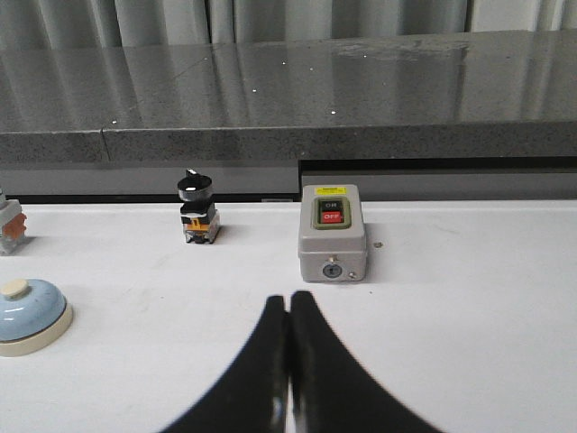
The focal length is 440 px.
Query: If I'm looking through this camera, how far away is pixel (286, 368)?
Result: approx. 8.0 centimetres
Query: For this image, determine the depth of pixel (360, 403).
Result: approx. 6.7 centimetres
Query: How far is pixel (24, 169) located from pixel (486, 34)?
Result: approx. 91.1 centimetres
